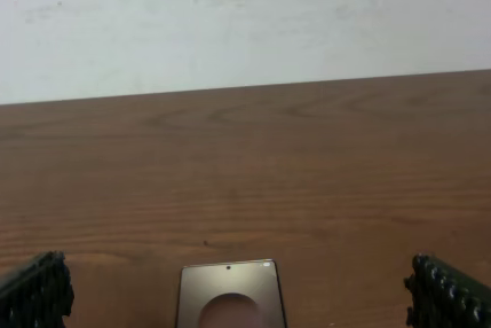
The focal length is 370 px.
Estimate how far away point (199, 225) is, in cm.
34.5
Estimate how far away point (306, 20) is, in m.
0.587
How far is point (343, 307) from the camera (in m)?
0.272
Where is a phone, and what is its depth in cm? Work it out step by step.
Position in the image: (230, 314)
Opposite edges: (179, 304), (282, 304)
Size in the image = 282 − 179 = 103 px
Actual size ≈ 7.6 cm
Distance = focal length × actual size ÷ size in the image = 370 × 7.6 ÷ 103 = 27.3 cm
